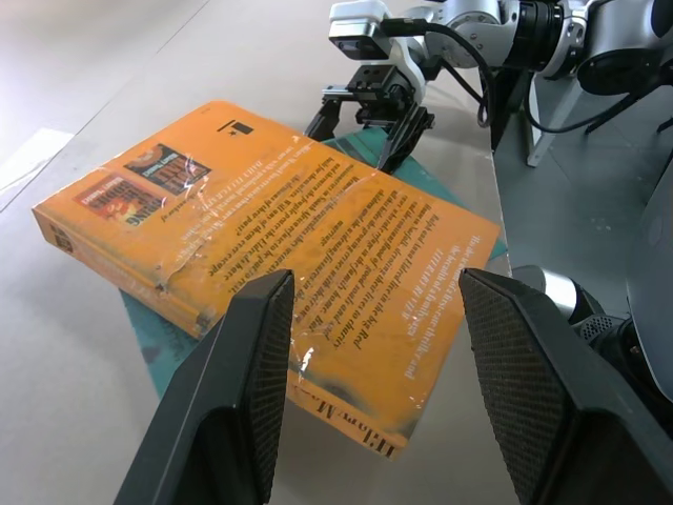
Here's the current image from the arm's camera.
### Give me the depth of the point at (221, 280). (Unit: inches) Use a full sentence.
The point at (221, 280) has a depth from the camera of 7 in.

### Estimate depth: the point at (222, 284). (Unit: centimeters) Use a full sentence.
The camera is separated from the point at (222, 284) by 18 cm.

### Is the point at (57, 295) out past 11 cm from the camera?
Yep.

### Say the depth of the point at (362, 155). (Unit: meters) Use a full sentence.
The distance from the camera to the point at (362, 155) is 0.30 m.

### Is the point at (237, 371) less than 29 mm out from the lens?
Nope.

